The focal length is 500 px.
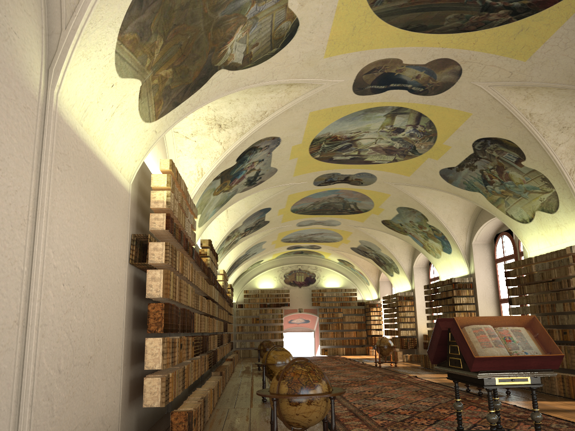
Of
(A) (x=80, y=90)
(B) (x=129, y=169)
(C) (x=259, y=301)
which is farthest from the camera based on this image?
(C) (x=259, y=301)

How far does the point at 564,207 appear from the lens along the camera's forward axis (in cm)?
1394

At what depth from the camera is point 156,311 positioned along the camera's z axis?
8.08 meters

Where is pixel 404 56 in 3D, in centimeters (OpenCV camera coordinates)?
(250, -360, 1062)

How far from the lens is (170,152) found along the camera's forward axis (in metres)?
12.1

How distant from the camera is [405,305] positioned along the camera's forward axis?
2985 centimetres

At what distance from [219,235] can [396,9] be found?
1289 cm

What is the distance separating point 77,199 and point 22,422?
236 centimetres

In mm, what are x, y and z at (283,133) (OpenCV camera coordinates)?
(-112, -2446, 13284)

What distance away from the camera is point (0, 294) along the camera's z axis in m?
4.03

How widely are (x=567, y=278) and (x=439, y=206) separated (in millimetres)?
6456

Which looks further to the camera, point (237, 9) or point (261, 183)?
point (261, 183)

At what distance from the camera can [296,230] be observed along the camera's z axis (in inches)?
1116

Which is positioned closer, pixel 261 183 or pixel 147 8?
pixel 147 8

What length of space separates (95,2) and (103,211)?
262cm

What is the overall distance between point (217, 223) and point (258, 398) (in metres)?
7.98

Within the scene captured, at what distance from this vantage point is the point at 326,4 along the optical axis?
27.2 feet

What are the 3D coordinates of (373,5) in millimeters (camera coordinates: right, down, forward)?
(1508, -3844, 8712)

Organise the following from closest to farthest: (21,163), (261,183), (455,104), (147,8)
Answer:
(21,163), (147,8), (455,104), (261,183)

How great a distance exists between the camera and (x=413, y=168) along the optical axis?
17.2 metres

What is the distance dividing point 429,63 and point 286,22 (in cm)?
405

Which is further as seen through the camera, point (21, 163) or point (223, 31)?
point (223, 31)

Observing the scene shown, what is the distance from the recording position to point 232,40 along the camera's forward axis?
7.91 metres
